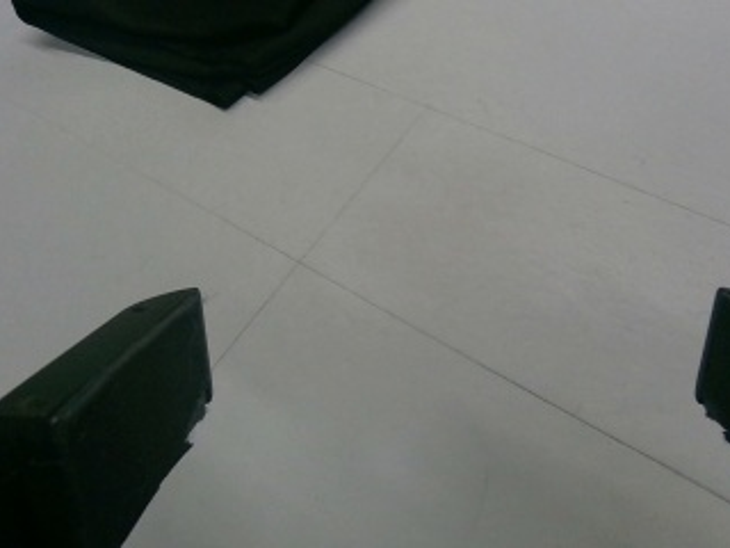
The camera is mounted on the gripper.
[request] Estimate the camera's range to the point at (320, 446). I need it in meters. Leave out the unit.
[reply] 0.153
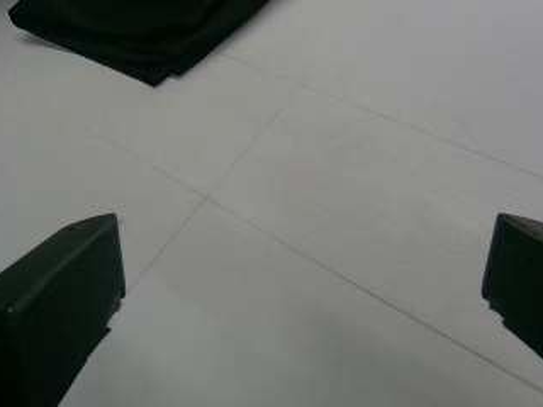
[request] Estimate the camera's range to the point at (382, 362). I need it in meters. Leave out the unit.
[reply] 0.142
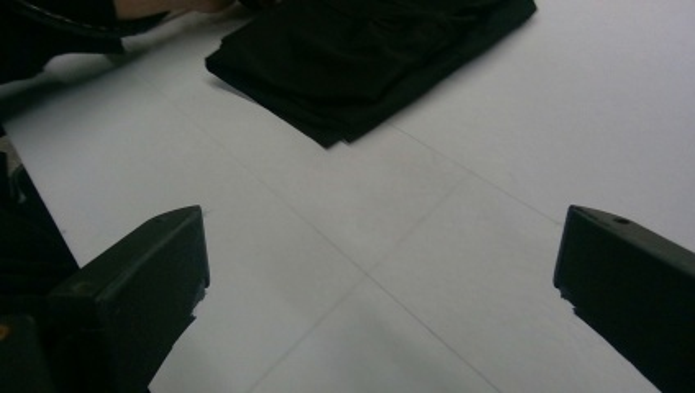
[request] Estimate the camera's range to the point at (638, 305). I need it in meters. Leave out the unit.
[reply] 0.072
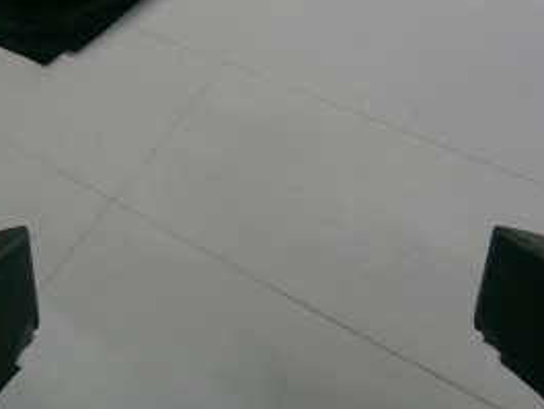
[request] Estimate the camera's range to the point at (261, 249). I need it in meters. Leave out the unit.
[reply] 0.172
